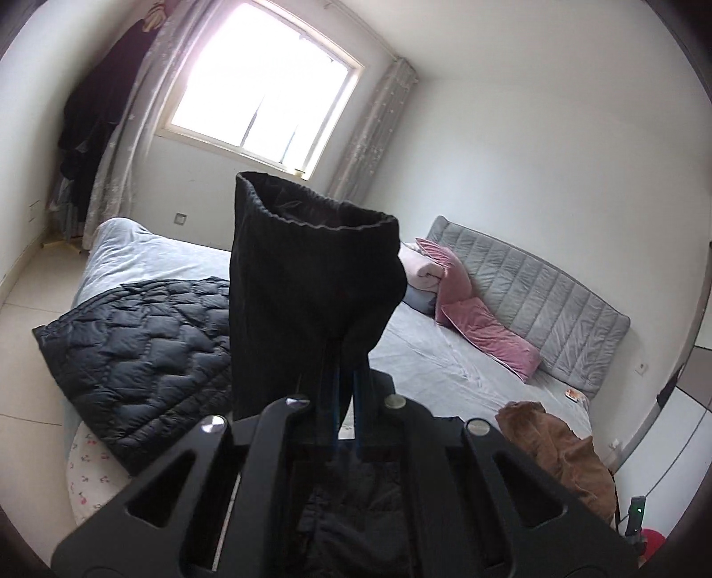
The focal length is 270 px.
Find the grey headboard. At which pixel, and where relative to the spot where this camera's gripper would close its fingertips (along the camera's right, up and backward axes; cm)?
[534,289], offset (126.3, -1.0, -140.1)

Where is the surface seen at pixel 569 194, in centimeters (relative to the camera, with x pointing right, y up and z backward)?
(171.0, 68.3, -149.9)

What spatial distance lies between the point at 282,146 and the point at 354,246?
239.2 centimetres

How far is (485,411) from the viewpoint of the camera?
0.754 m

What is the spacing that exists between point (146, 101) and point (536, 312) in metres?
2.776

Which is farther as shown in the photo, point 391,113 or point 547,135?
point 391,113

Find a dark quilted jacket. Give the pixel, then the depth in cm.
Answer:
(147,351), 30.9 cm

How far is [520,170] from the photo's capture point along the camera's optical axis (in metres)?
1.790

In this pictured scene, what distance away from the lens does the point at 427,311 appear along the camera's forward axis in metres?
1.595

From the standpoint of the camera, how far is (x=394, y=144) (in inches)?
105.16

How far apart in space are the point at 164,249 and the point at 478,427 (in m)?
0.985

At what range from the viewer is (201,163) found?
5.642 feet

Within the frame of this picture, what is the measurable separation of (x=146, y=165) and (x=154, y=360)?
6.117 feet

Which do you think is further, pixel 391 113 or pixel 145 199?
pixel 391 113

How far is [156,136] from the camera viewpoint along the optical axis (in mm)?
1373

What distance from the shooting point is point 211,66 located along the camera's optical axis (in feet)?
4.426

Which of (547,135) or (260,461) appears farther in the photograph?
(547,135)

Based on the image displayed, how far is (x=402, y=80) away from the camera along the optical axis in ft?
7.525

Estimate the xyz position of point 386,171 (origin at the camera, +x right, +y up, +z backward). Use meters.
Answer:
(0.416, 1.174, -2.697)
